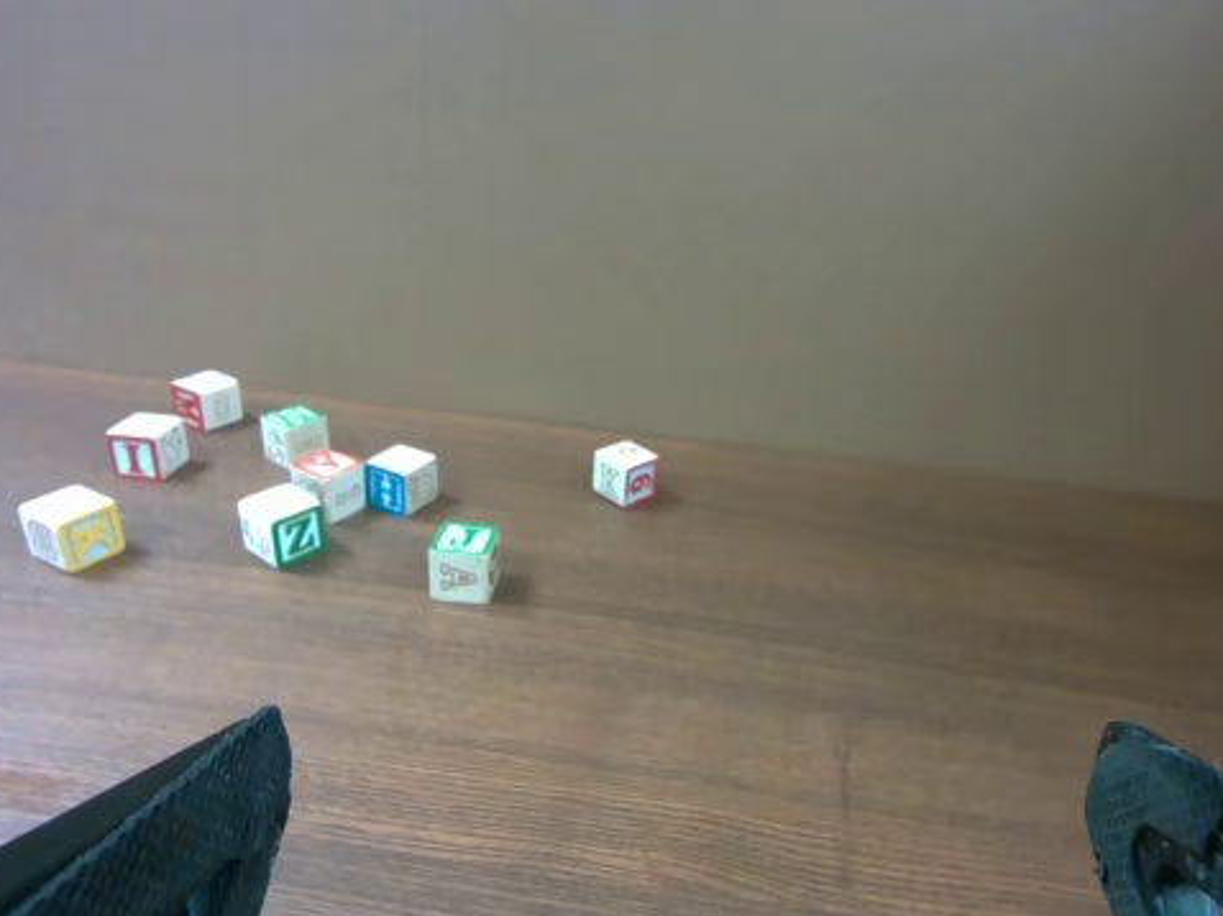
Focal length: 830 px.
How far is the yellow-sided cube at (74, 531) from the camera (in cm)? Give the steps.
Actual size ≈ 4.3 cm
Edges: (60, 489), (86, 566)
Size in pixels = √((86 - 60)² + (566 - 489)²) = 81 px
Distance from the camera = focal length × actual size / size in pixels = 830 × 4.3 / 81 = 44.1 cm
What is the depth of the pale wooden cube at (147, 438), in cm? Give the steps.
Actual size ≈ 4.1 cm
Edges: (147, 413), (147, 479)
Size in pixels = 479 - 413 = 66 px
Distance from the camera = focal length × actual size / size in pixels = 830 × 4.1 / 66 = 51.6 cm
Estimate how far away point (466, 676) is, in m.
0.377
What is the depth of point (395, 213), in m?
0.588
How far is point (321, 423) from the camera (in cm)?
54.3
